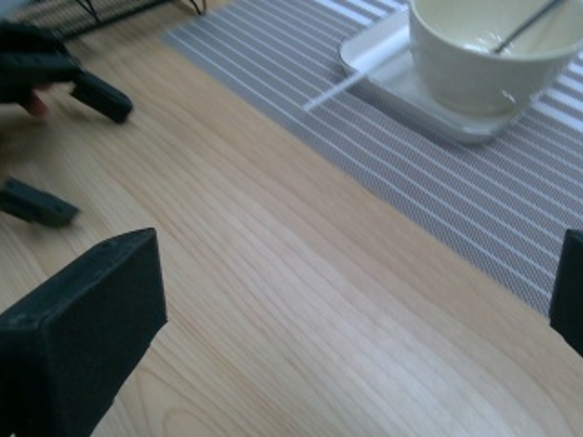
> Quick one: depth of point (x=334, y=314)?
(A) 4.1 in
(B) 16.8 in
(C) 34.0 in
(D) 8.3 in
(D)
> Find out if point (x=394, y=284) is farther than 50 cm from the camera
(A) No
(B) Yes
(A)
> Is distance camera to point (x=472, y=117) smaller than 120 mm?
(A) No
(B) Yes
(A)
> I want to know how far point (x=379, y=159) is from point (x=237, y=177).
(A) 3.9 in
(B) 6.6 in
(A)
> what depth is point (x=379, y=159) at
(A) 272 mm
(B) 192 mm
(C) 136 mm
(A)
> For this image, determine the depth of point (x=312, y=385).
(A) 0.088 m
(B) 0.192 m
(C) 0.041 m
(B)
